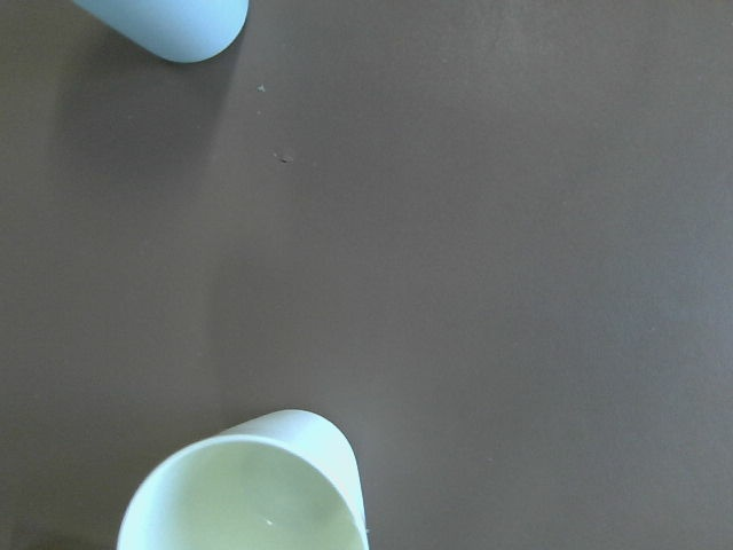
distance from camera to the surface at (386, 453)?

23.7 cm

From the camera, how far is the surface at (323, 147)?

24.3 cm

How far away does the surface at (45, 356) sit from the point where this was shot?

24.7 cm

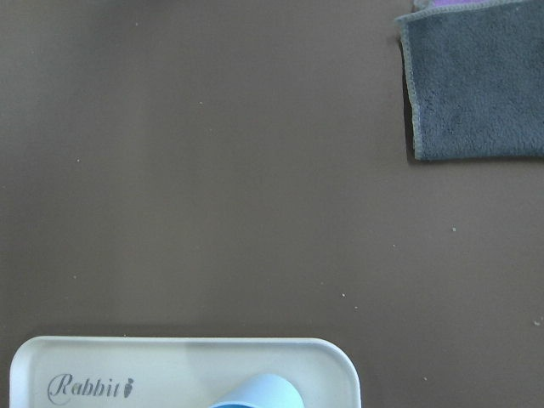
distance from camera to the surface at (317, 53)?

32.7 cm

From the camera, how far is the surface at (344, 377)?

29.8 cm

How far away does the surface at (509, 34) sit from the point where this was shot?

28.7 cm

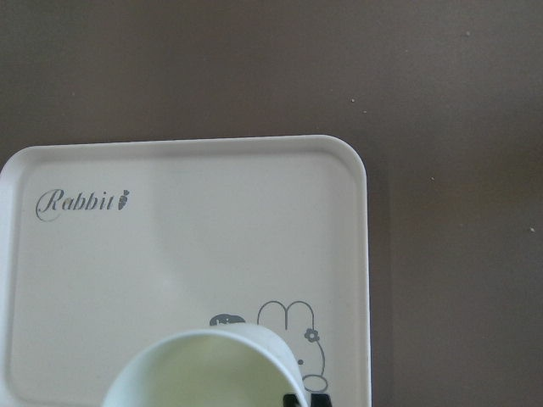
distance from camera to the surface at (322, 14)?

31.1 cm

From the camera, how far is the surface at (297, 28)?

31.3 cm

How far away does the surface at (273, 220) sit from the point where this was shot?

29.9 cm

